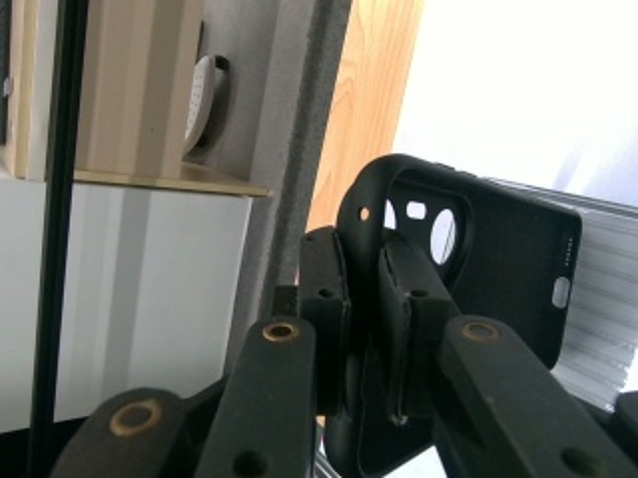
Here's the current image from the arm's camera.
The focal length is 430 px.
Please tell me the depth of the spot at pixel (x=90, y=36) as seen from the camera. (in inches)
Looks like 40.8 inches.
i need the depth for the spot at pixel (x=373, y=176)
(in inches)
The depth is 4.2 inches.
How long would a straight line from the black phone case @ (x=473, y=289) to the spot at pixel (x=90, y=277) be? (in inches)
It's about 48.6 inches.
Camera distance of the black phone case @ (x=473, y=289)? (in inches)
Close to 6.3 inches.
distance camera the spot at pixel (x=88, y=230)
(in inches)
Roughly 44.9 inches.
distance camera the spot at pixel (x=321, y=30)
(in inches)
The depth is 53.3 inches.
